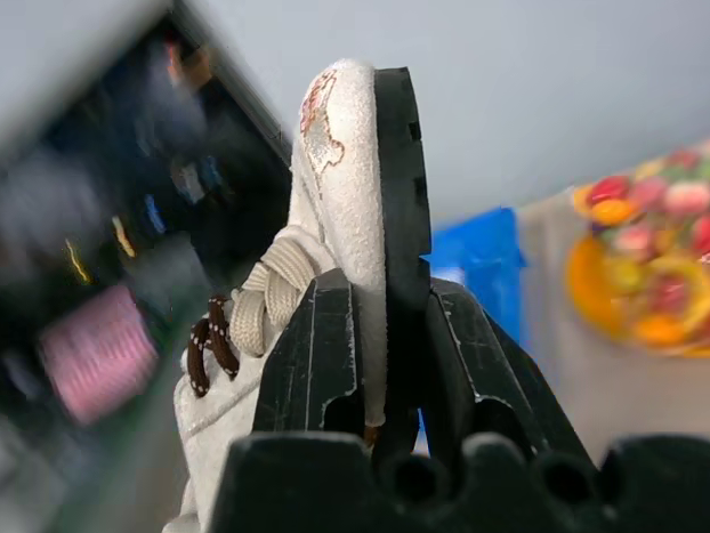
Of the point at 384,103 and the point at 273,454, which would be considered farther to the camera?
the point at 384,103

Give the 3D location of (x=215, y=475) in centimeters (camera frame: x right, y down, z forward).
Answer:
(-3.8, 5.6, 12.0)

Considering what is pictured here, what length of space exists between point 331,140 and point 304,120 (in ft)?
0.04

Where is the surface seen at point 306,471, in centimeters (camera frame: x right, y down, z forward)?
(-0.6, 2.4, 5.3)

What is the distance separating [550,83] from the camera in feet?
1.84

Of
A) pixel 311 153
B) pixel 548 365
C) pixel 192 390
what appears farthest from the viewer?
pixel 548 365

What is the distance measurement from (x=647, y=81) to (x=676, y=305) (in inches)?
14.24

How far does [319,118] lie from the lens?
3.87 inches

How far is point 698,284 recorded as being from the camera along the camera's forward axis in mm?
294

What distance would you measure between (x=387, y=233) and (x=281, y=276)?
0.04 metres

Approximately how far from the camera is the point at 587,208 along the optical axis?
389 millimetres

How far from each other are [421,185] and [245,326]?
51mm

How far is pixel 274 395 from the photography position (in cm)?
6.4

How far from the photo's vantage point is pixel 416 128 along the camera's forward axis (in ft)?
0.30

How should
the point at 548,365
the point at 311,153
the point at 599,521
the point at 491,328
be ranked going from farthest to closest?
the point at 548,365 → the point at 311,153 → the point at 491,328 → the point at 599,521

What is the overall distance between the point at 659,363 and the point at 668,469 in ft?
1.04

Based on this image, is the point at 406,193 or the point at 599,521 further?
the point at 406,193

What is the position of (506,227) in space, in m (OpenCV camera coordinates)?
(0.145, -0.038, 0.431)

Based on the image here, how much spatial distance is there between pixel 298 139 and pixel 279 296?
0.124 ft

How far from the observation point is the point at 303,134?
0.331 feet

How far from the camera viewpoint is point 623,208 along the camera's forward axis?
14.08 inches

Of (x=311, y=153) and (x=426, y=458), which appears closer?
(x=426, y=458)

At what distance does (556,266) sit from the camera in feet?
1.40
